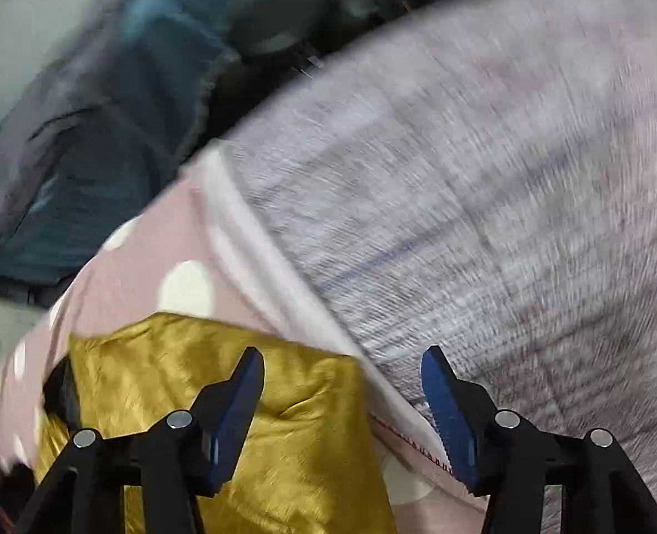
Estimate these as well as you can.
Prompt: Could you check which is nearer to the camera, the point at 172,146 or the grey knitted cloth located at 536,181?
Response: That would be the grey knitted cloth located at 536,181.

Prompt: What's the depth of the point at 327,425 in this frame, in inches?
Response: 6.3 inches.

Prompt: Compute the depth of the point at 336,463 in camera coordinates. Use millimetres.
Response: Roughly 153 millimetres from the viewpoint.

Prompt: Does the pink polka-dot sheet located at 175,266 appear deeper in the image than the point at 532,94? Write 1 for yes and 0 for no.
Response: 1

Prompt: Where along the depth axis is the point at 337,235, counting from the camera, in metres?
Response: The point at 337,235 sits about 0.211 metres away.

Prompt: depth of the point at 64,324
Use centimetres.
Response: Estimated at 34.3 centimetres.

